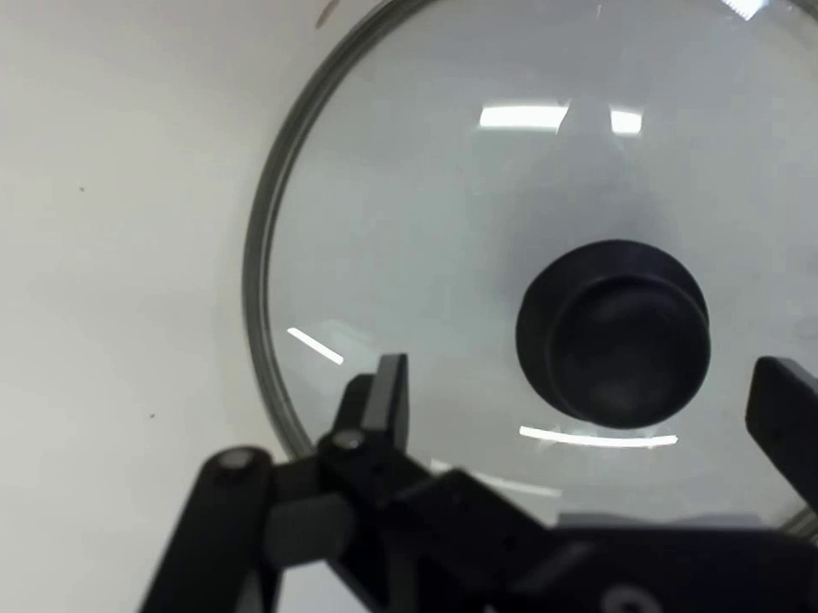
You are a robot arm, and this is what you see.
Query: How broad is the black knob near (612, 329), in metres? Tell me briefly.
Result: Width-wise, the black knob near (612, 329) comes in at 0.057 metres.
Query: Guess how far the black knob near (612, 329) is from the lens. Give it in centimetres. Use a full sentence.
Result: The black knob near (612, 329) appears at a camera distance of 17.6 centimetres.
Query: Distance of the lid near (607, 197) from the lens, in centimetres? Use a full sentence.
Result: The z-distance from the camera to the lid near (607, 197) is 22.3 centimetres.
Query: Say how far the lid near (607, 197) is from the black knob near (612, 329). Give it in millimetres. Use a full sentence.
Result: The actual distance between the lid near (607, 197) and the black knob near (612, 329) is close to 66 millimetres.
